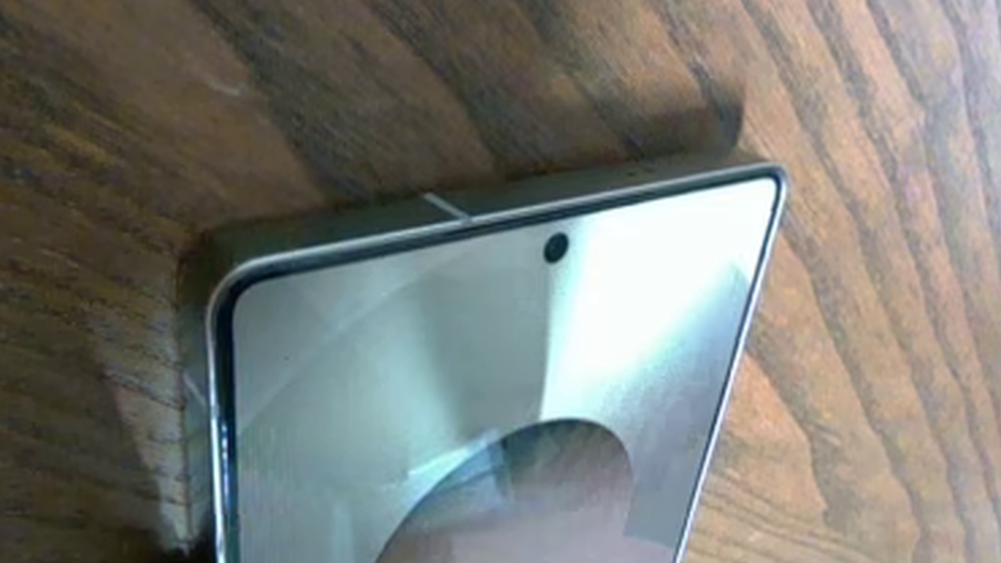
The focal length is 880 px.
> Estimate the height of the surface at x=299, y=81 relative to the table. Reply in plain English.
Its height is 0.000 meters.
